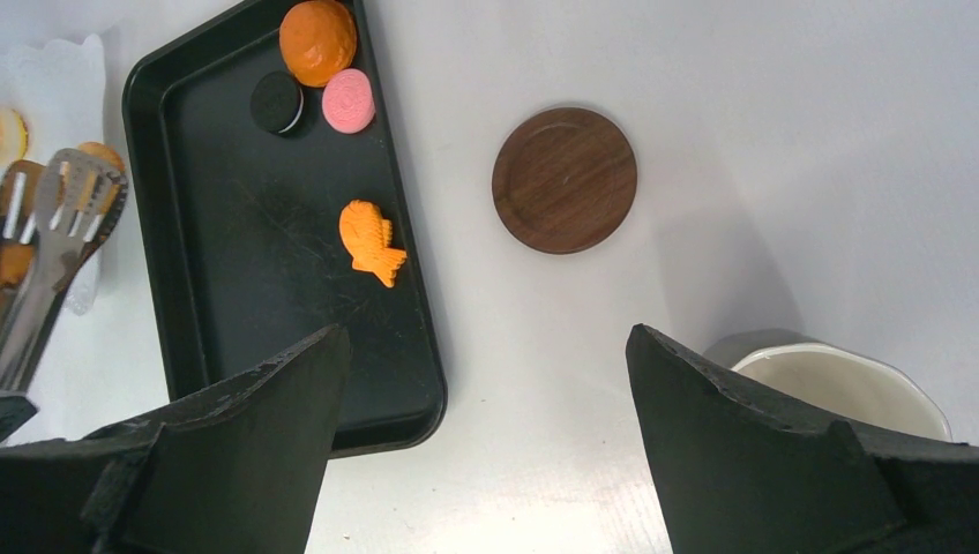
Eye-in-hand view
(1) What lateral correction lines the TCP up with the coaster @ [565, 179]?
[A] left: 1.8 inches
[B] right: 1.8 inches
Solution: B
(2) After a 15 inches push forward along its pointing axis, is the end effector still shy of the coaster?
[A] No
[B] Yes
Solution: A
